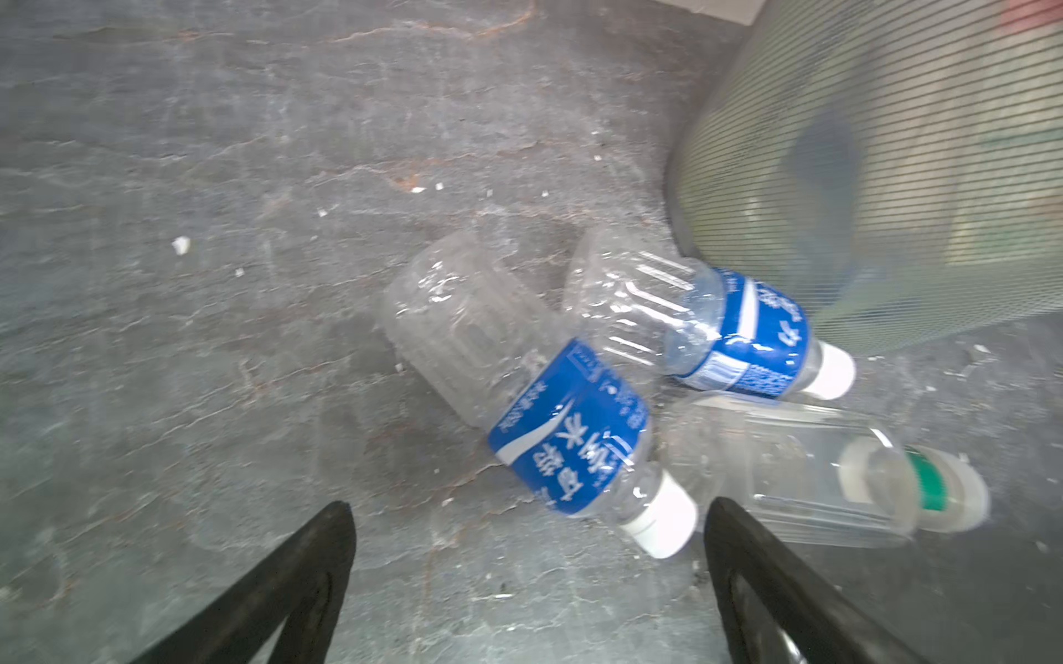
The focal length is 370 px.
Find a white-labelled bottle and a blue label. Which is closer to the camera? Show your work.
White-labelled bottle: at (814, 468), depth ≈ 17.1 cm
Blue label: at (566, 434), depth ≈ 14.4 cm
Depths: 14.4 < 17.1
Answer: blue label
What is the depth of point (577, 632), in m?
0.17
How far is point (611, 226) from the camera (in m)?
0.27
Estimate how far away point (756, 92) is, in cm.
19.9
